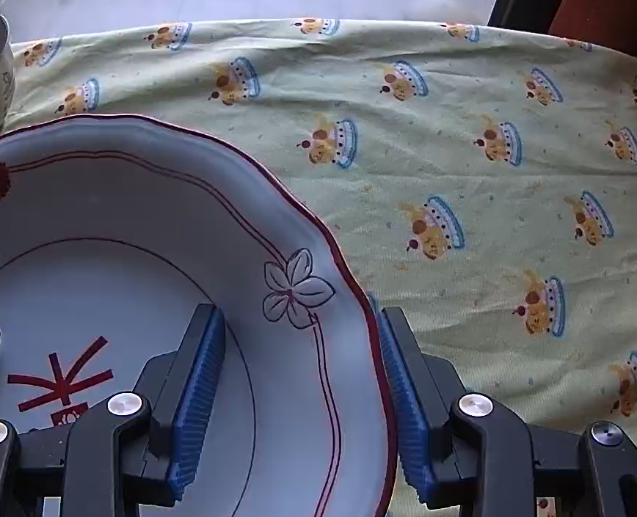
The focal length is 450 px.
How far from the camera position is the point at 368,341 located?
0.326 feet

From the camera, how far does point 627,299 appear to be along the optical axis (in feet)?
0.796

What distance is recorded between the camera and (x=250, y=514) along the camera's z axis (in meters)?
0.106

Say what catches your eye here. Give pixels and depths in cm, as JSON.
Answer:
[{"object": "yellow cloth", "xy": [555, 178], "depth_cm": 27.6}]

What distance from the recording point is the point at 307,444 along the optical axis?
0.102 meters

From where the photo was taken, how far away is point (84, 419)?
7.1 cm

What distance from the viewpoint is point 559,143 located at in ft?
0.942

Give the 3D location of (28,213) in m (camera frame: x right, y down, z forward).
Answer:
(-0.094, -0.012, 0.124)

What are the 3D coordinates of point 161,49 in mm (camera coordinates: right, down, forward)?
(-120, -158, 304)

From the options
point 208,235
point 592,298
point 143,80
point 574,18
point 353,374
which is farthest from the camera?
point 574,18

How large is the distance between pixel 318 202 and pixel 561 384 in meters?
0.178

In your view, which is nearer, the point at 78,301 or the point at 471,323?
the point at 78,301

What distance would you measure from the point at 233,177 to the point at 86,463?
0.263ft

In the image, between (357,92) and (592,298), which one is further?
(357,92)

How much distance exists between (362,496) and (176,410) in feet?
0.149

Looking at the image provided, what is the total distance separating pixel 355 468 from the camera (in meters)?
0.093

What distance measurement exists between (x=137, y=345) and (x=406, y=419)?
0.273ft

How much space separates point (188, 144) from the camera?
0.120m
